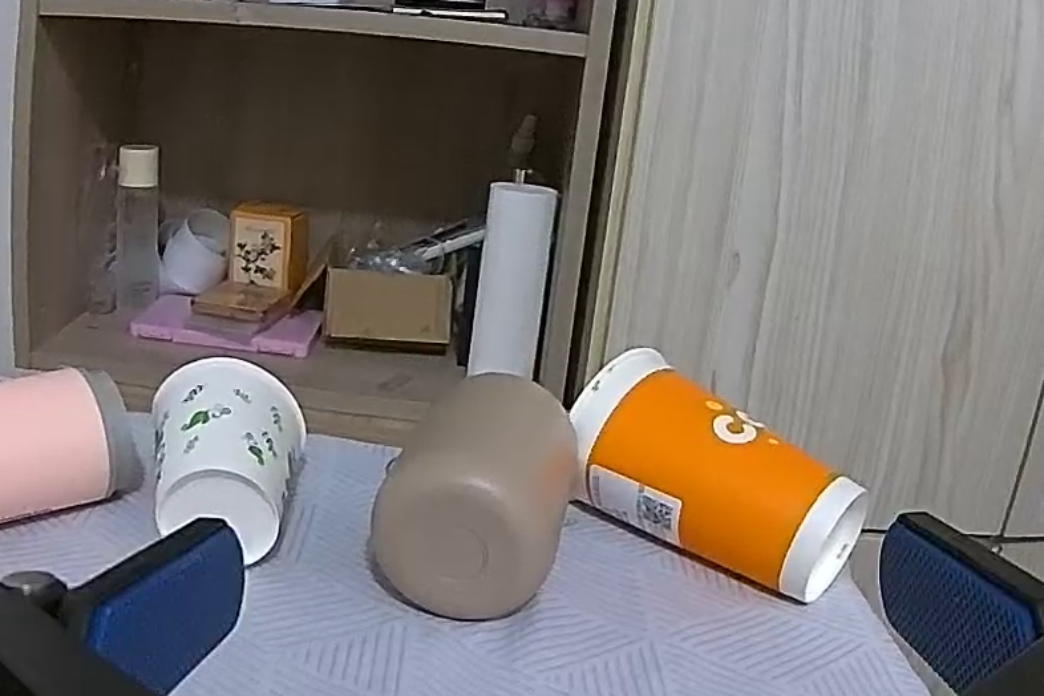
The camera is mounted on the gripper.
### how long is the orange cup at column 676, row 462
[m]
0.151 meters

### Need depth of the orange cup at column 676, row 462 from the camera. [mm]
454 millimeters

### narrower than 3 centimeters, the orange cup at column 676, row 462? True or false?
false

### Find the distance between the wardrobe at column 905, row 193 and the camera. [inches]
28.9 inches

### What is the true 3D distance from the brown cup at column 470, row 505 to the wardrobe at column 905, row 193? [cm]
49.7 centimeters

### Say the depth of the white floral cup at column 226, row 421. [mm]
411 millimeters

